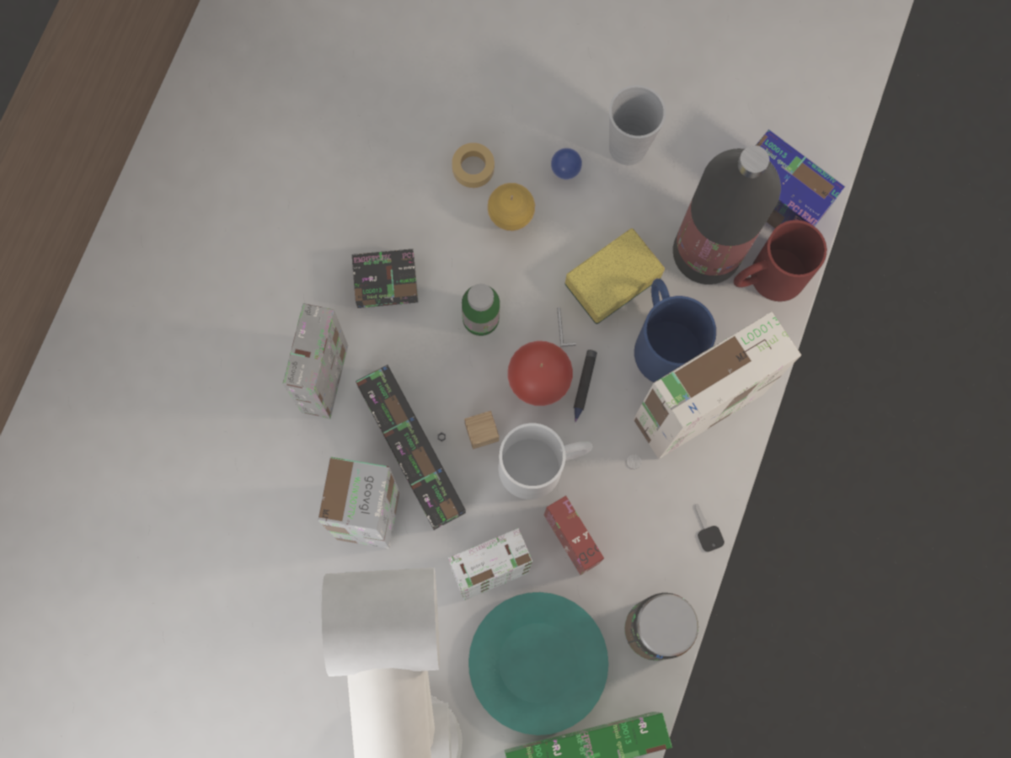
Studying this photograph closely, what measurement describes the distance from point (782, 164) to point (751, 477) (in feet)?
1.261

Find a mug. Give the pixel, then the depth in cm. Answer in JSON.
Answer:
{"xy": [535, 460], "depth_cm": 167.5}

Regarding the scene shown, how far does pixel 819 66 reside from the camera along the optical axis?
1799 millimetres

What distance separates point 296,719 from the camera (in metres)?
1.607

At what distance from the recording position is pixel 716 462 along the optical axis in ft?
5.519

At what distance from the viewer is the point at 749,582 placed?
8.491 feet

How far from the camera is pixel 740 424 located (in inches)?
66.65

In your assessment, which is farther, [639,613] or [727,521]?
[727,521]

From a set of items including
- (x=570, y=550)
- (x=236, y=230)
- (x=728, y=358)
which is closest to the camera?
(x=728, y=358)

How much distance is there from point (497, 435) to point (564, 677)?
0.296m

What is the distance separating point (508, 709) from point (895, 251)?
1512mm

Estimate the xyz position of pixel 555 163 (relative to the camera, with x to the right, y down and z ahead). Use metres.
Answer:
(0.063, -0.270, 1.729)

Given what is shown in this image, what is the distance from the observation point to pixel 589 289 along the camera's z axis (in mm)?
1687

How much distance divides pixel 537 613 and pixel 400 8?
804 millimetres

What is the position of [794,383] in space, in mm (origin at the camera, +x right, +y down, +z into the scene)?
(562, 9, 2674)

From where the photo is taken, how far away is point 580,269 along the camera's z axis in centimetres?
169.3

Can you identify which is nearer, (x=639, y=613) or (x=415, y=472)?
(x=639, y=613)

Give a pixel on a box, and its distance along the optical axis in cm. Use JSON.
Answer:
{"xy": [490, 563], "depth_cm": 148.9}

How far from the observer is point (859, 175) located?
2.770 m
